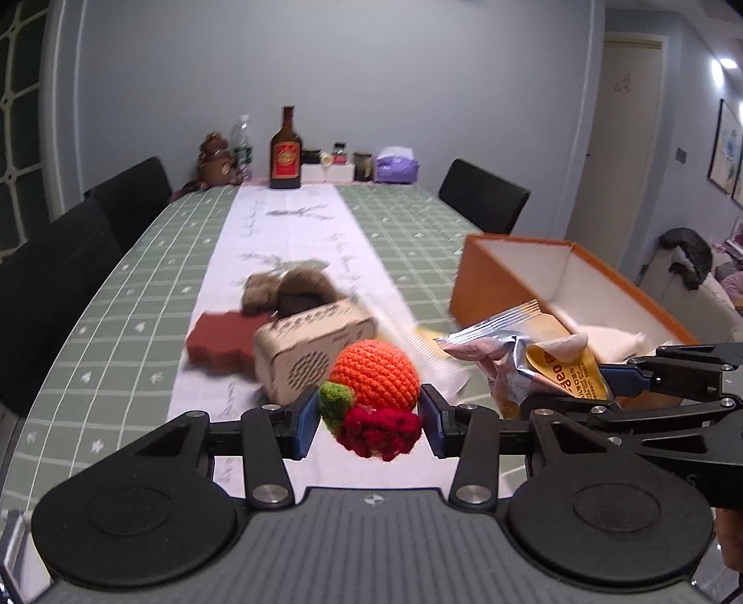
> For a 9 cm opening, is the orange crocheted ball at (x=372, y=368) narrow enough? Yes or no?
Yes.
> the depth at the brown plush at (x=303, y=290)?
36.1 cm.
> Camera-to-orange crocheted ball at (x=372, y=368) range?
13.9 cm.
